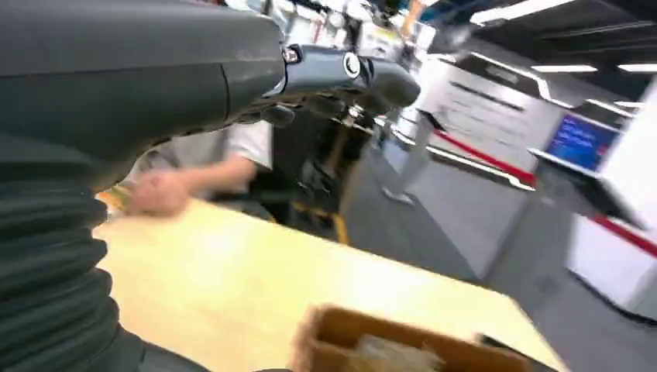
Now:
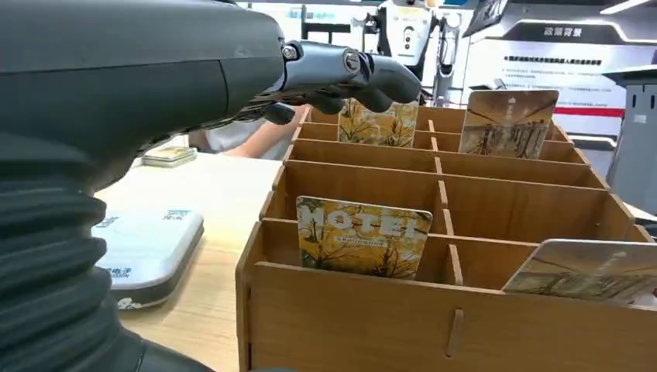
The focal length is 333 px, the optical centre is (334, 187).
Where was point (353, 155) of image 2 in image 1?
out of view
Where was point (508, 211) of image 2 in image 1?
out of view
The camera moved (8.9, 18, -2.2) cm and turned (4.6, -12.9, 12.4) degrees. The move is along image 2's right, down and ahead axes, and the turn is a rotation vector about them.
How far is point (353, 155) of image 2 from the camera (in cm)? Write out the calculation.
In image 1: out of view, so can't triangulate
Estimated depth ≈ 22.9 cm
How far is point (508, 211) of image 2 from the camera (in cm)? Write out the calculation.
In image 1: out of view, so can't triangulate
Estimated depth ≈ 20.3 cm
